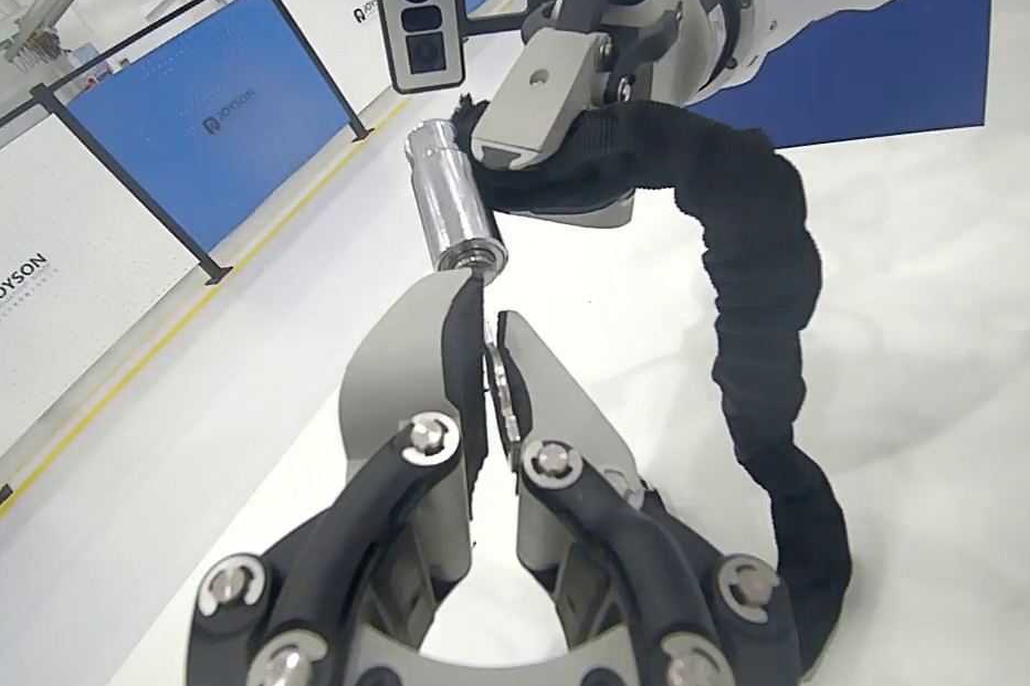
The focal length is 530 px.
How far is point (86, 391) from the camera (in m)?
2.575
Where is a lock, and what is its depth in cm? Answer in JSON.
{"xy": [454, 204], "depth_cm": 13.7}
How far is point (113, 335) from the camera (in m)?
2.678
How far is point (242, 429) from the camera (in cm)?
176.8
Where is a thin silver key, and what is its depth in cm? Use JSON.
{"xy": [496, 383], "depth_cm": 11.8}
